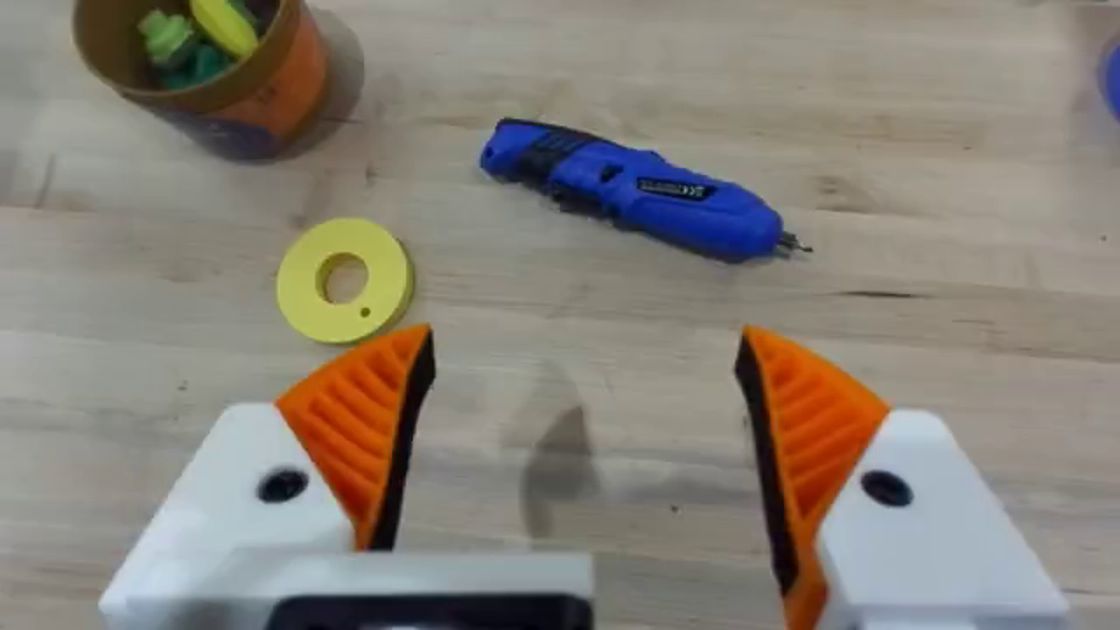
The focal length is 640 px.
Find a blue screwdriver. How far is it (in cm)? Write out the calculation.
Pixel: (634, 184)
Edge pixels: (490, 139), (809, 247)
Span in the image = sqrt((809 - 490)^2 + (247 - 139)^2) = 337 px
Real span ≈ 23.1 cm
Depth = focal length * real span / span in the image = 640 * 23.1 / 337 = 43.9 cm
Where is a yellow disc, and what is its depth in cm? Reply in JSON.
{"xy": [343, 277], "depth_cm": 44.8}
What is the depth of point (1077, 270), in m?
0.43
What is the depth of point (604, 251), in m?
0.45
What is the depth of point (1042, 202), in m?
0.44
